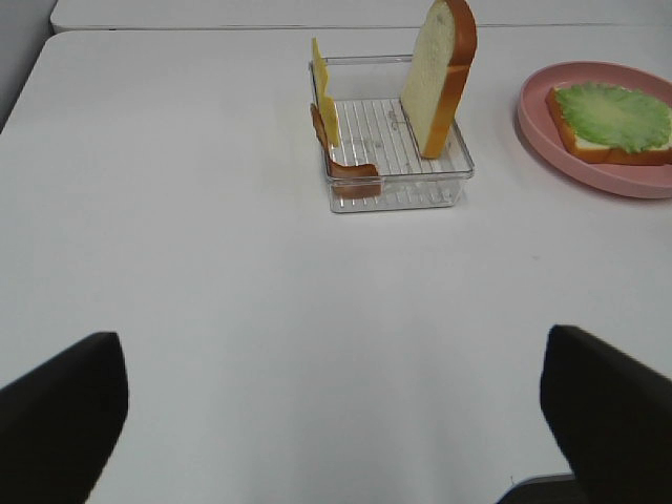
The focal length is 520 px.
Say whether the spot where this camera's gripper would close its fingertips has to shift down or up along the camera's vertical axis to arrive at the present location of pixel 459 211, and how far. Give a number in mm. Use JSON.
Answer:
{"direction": "up", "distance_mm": 48}

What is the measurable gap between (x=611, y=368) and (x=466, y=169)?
399 mm

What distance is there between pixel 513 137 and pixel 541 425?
31.8 centimetres

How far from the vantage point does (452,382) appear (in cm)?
37.7

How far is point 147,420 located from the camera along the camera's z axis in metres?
0.35

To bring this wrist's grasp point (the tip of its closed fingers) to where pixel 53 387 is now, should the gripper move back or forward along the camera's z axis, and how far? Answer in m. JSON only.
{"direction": "back", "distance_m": 0.030}

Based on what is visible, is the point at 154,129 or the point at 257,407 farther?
the point at 154,129

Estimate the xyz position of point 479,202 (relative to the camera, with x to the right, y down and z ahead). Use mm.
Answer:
(140, -26, 500)

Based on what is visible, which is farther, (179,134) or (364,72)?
(364,72)

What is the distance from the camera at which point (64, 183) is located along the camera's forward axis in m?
0.49

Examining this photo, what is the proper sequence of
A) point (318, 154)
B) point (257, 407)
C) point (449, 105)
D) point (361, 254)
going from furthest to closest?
1. point (318, 154)
2. point (449, 105)
3. point (361, 254)
4. point (257, 407)

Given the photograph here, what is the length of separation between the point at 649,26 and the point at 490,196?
1.484 feet

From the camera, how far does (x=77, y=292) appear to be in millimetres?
414

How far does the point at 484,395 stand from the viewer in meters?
0.37

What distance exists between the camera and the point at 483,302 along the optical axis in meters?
0.42

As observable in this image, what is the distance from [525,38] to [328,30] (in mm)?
265

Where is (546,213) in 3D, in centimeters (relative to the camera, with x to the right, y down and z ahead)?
(20.1, -1.5, 49.3)

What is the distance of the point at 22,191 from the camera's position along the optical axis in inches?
18.94

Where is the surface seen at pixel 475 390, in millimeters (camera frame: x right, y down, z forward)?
(101, 116, 374)

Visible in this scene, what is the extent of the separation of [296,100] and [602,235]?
1.132 feet

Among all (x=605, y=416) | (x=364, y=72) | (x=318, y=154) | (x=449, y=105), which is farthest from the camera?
(x=364, y=72)

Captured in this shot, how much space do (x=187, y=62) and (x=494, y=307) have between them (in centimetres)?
45.4

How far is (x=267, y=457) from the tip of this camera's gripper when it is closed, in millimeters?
250

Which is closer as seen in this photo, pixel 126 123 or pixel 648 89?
pixel 126 123

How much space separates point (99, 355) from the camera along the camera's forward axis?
0.11 m

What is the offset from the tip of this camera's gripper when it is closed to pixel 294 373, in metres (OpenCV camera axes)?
(-0.029, 0.073, 0.256)

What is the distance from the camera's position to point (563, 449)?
0.11 meters
